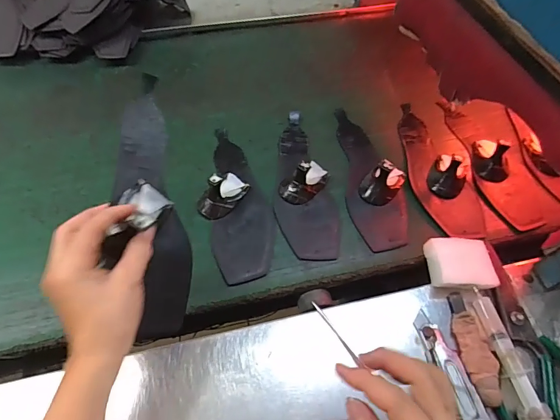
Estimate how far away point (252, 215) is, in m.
0.53
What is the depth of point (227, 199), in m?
0.49
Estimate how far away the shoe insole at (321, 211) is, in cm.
54.9
